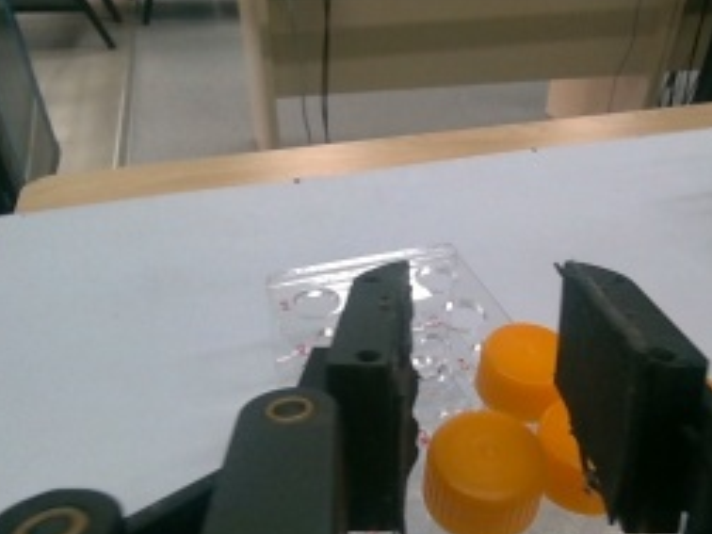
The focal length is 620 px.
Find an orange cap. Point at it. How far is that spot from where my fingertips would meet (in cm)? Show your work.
Where the fingertips would meet: pixel (477, 315), depth ≈ 11.2 cm
Orange cap: pixel (484, 467), depth ≈ 9.2 cm
Ahead = object depth - fingertip depth = 9.2 - 11.2 = -2.0 cm
Right of the fingertips ≈ -0.1 cm
Down from the fingertips ≈ 2.2 cm
Total distance = √(ahead² + right² + down²) = √((-2.0)² + (-0.1)² + 2.2²) = 3.0 cm
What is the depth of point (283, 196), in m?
0.43
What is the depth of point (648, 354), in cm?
7.6
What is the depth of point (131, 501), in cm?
23.5
